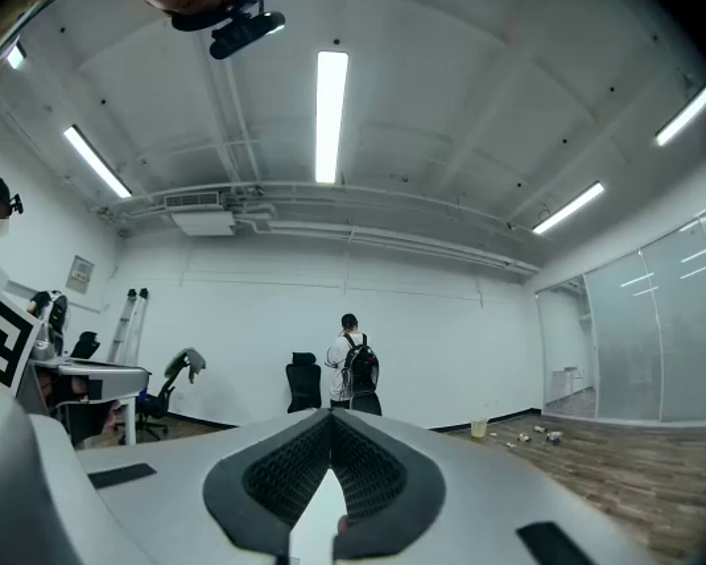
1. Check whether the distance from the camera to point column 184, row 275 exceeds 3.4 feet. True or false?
True.
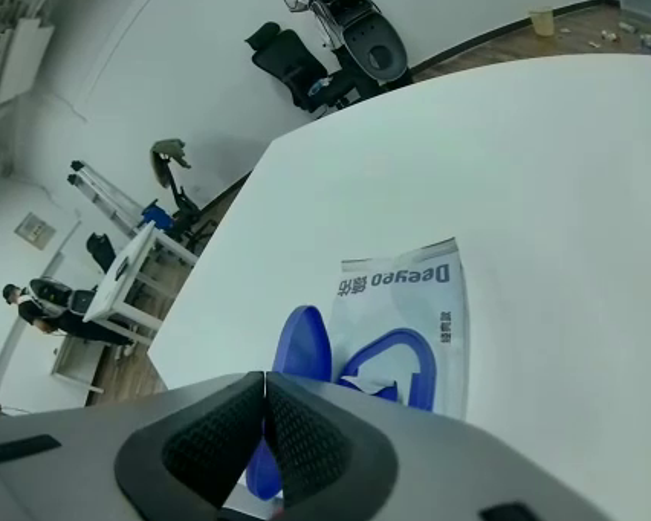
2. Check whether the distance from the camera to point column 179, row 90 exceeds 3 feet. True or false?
True.
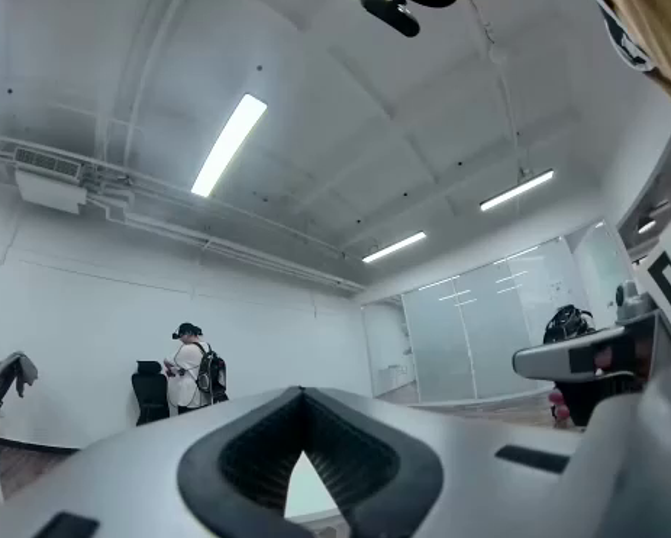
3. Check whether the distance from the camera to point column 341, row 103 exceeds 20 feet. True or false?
False.
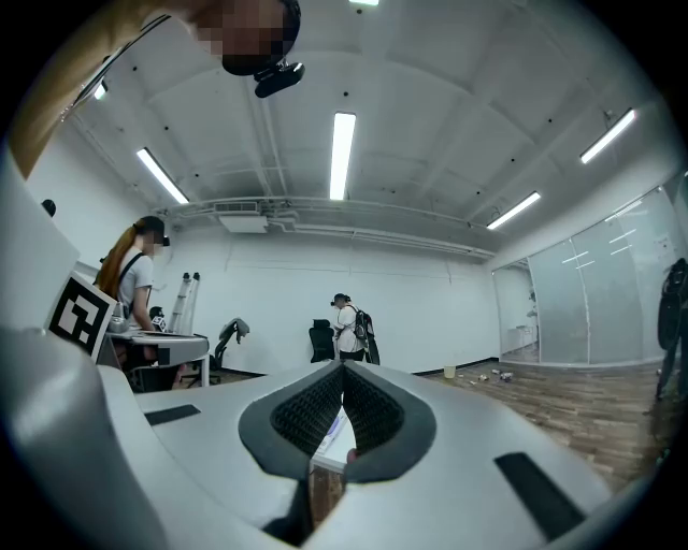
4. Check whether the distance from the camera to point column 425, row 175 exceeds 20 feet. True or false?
False.
